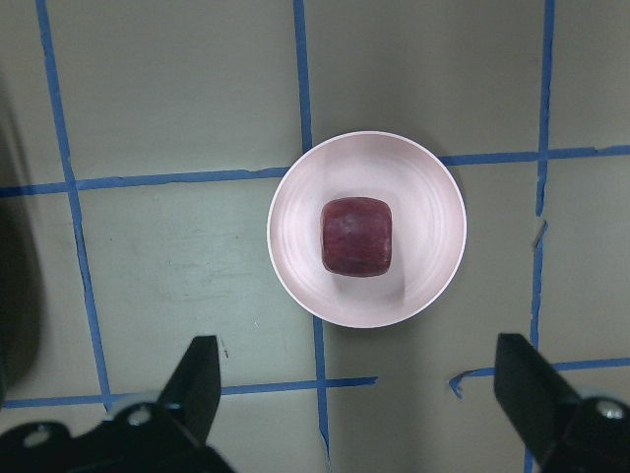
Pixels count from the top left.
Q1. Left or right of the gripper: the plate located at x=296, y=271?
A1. left

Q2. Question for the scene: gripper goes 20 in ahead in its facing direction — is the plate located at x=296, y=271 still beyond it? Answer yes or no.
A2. no

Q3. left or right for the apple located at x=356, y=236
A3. right

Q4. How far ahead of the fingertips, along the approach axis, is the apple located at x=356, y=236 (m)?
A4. 0.242

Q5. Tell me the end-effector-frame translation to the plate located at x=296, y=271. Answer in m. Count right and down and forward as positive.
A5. (-0.045, 0.063, 0.305)

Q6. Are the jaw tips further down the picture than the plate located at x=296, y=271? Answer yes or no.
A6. yes

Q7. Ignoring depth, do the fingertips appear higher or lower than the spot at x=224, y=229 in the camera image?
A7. lower

